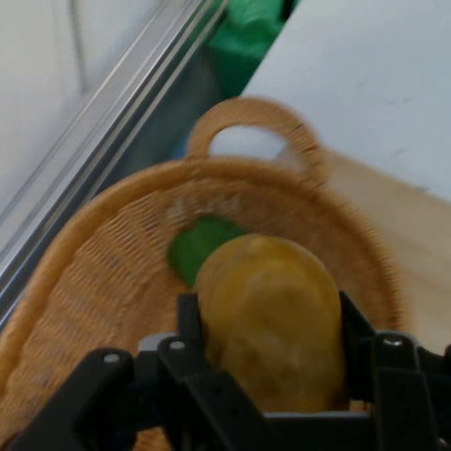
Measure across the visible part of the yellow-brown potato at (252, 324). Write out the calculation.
Actual size: about 3.8 cm
Edges: (204, 328), (340, 318)
Size in pixels = sqrt((340 - 204)^2 + (328 - 318)^2) = 136 px
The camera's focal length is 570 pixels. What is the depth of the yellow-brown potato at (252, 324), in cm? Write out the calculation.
Depth = focal length * actual size / size in pixels = 570 * 3.8 / 136 = 15.9 cm
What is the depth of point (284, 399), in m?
0.148
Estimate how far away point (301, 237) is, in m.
0.447
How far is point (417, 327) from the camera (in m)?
0.420
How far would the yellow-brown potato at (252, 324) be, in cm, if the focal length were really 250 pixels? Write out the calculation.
Depth = focal length * actual size / size in pixels = 250 * 3.8 / 136 = 7.0 cm
